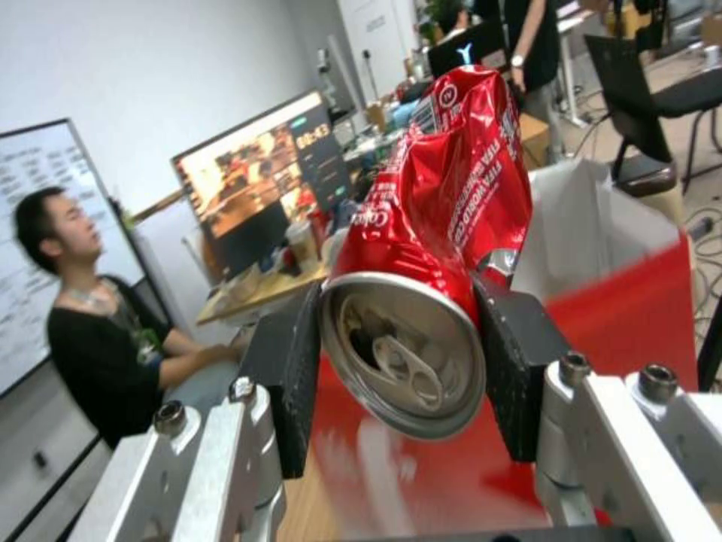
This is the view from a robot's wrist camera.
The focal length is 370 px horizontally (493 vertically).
Operator: what depth is the point at (222, 76) at
A rough figure will do.
Robot: Approximately 3.8 metres.
Operator: At what distance from the camera does the point at (665, 271) appear? A rough figure will do.
Robot: Approximately 0.2 metres.
Operator: distance camera the point at (638, 239)
A rough figure will do.
Robot: Approximately 0.3 metres.
Operator: How much is the distance from the point at (86, 251) to the point at (149, 65)? A rough figure will do.
Robot: Approximately 2.1 metres.
Operator: Depth reading at the point at (149, 65)? A rough figure will do.
Robot: Approximately 3.0 metres.
Operator: Which is nearer to us in this shot, the point at (478, 161) or the point at (696, 192)?
Robot: The point at (478, 161).
Operator: How far would I have to move to get from the point at (478, 161) to the point at (222, 76) in a straight line? A rough figure will do.
Robot: Approximately 4.2 metres.
Operator: How far do you reckon the point at (665, 271) is from the point at (696, 192)? A rough figure will do.
Robot: Approximately 2.7 metres.
